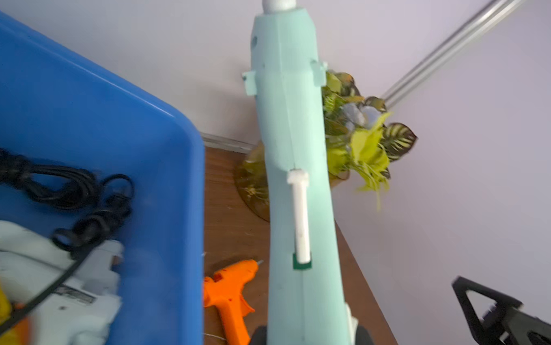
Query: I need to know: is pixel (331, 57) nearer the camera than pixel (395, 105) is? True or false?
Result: true
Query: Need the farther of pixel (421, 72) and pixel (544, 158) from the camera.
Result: pixel (421, 72)
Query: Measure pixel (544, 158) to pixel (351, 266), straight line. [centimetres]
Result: 45.7
